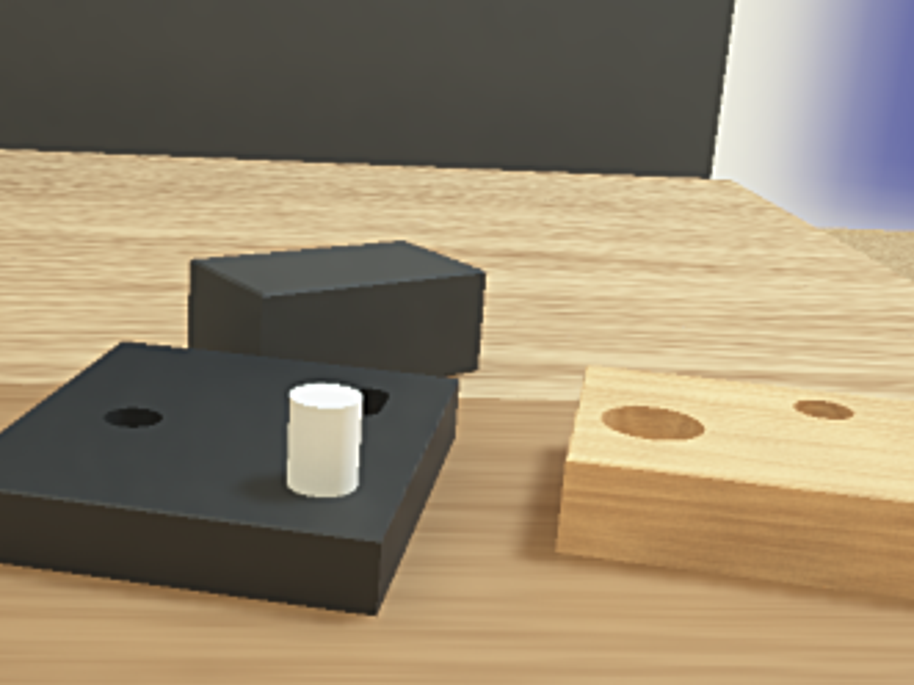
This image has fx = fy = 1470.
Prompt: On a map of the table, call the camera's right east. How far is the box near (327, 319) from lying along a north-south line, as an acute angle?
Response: About 52°.

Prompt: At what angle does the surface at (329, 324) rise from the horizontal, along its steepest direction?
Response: About 90°.

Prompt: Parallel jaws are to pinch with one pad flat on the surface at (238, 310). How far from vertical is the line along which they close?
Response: About 90°.

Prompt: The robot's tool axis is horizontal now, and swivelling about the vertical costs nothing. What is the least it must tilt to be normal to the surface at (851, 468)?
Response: About 90°.

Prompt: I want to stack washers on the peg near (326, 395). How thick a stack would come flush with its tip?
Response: About 1.9 centimeters.

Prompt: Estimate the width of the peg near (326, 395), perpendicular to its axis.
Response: About 1.4 centimeters.

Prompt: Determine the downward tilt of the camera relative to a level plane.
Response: About 16°.

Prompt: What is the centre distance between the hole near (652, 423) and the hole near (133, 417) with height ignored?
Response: About 11.5 centimeters.

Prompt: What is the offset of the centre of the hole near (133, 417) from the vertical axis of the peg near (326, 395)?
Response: About 5.5 centimeters.

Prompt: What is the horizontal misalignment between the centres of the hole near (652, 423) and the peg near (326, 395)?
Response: About 7.9 centimeters.

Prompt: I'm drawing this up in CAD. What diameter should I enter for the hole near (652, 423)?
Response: About 2.3 centimeters.

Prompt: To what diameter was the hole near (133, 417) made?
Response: About 1.3 centimeters.

